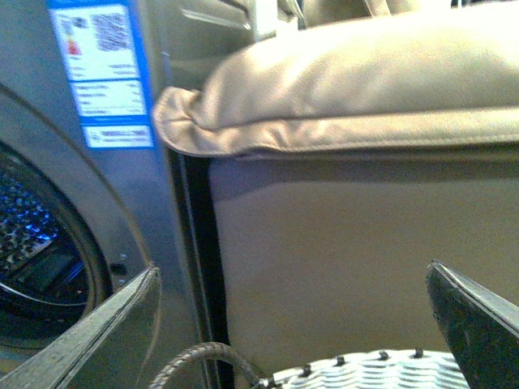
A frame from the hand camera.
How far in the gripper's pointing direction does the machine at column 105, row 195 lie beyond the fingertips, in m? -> It's 0.205m.
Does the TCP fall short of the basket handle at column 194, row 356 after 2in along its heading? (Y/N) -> Y
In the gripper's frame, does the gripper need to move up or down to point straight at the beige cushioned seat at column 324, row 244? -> You'd move down.
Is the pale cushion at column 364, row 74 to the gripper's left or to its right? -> Right for the pale cushion at column 364, row 74.
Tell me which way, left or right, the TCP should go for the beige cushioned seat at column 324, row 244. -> Pretty sure it's right.
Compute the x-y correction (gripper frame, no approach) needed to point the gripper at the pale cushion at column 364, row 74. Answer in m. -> The alignment correction needed for the pale cushion at column 364, row 74 in the gripper's own frame is 0.074m to the right and 0.028m up.
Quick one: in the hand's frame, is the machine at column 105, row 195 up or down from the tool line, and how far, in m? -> The up/down offset of the machine at column 105, row 195 from the tool axis, in the gripper's own frame, is 0.090m down.
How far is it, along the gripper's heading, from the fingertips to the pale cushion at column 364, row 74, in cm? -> Around 19.4cm forward.
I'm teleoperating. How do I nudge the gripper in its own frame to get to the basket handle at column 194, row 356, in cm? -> It's 5.5cm to the left, 14.1cm down and 6.5cm forward in the gripper's frame.
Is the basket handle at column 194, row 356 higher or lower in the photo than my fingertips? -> The basket handle at column 194, row 356 is lower in the photo.
